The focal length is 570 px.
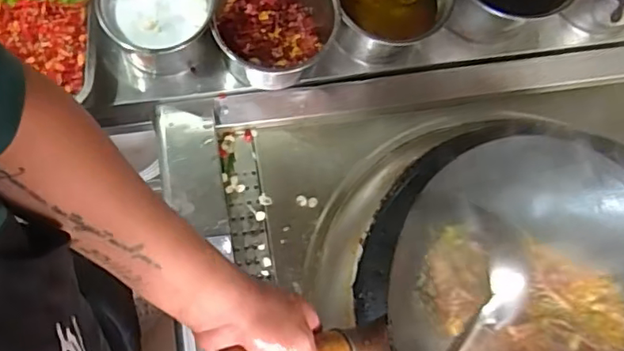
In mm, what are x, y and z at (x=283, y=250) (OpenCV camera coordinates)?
(-40, 97, 740)

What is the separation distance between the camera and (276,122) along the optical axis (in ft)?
2.53

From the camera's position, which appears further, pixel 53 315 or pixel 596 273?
pixel 596 273

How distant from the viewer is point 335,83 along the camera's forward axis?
0.78 metres

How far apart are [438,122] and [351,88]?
13.0 centimetres

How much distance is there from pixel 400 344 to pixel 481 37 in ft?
1.41

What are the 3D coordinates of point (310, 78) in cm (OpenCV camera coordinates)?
(-0.4, -13.0, 76.2)

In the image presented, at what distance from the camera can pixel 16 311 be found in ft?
0.87

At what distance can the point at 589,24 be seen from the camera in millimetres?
845

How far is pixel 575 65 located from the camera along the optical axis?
83.8cm

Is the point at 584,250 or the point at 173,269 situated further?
the point at 584,250

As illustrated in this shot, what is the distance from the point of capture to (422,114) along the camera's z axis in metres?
0.81

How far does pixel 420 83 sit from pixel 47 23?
1.631 ft

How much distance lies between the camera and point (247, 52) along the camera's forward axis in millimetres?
728

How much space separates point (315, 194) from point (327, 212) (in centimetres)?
2.9

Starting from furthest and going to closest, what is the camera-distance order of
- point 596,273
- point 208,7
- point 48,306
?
point 596,273
point 208,7
point 48,306

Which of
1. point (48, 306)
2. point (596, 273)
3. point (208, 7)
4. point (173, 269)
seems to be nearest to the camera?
point (48, 306)

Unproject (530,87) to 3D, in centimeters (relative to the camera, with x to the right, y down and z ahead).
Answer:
(29.6, -12.3, 83.2)

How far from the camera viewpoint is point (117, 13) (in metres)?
0.67

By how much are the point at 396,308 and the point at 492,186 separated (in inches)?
6.81

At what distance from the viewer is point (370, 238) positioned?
0.69m

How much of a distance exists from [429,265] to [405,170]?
11.9 cm

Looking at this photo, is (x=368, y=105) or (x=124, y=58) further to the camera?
(x=368, y=105)
